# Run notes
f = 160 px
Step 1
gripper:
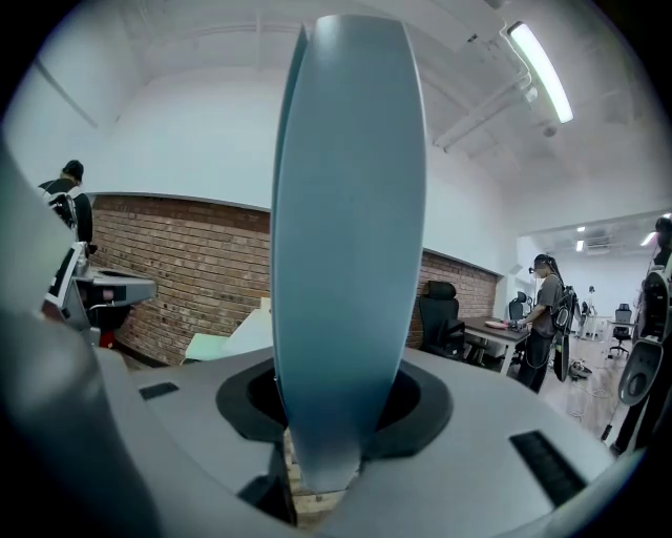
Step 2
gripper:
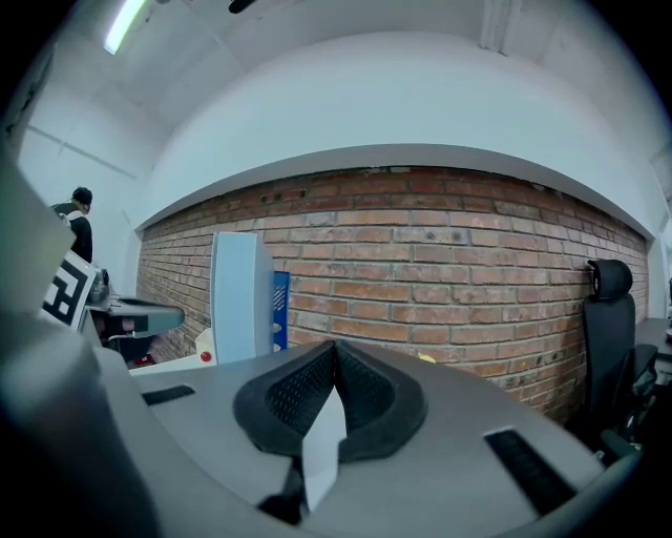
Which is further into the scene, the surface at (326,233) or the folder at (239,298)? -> the surface at (326,233)
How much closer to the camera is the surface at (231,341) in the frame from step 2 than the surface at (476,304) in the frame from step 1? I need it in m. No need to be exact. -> 1.67 m
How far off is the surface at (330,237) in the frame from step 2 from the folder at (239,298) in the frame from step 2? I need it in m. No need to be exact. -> about 0.42 m
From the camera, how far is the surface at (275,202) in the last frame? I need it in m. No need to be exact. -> about 0.61 m
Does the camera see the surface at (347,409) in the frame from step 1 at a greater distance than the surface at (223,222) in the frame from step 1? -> no
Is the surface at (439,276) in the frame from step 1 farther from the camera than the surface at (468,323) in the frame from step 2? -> yes
